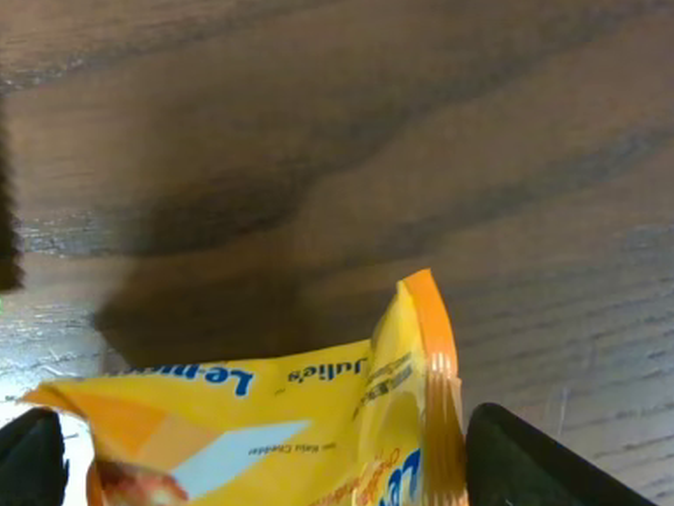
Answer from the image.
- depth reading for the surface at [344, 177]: 0.111 meters
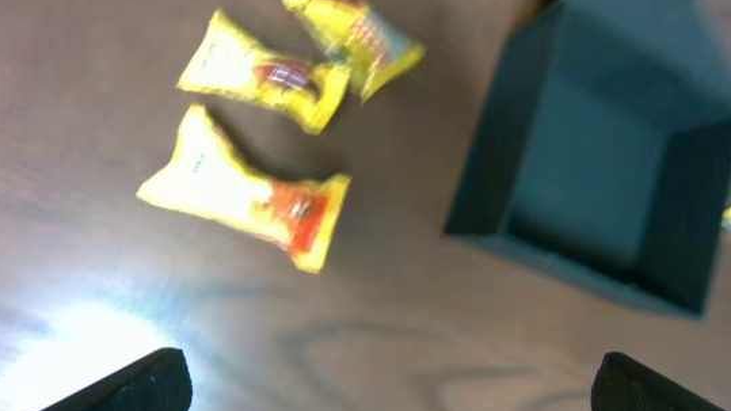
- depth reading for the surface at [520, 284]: 0.366 meters
